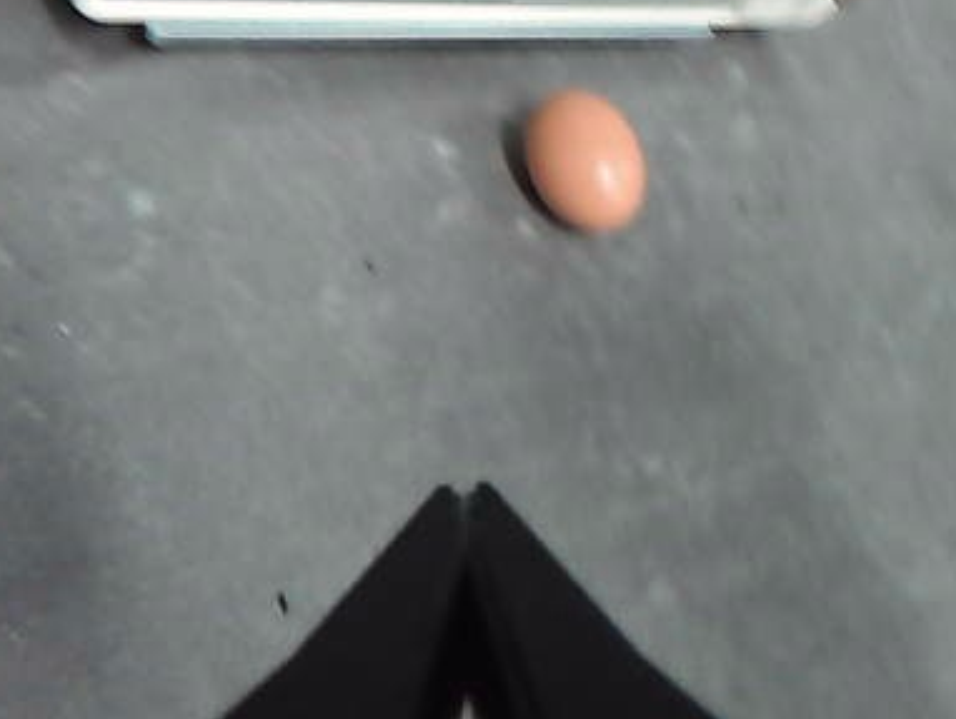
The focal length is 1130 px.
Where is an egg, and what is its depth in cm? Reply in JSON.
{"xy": [584, 154], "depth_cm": 44.6}
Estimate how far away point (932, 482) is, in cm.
47.0
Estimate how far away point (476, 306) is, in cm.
41.4
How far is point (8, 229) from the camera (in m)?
0.35
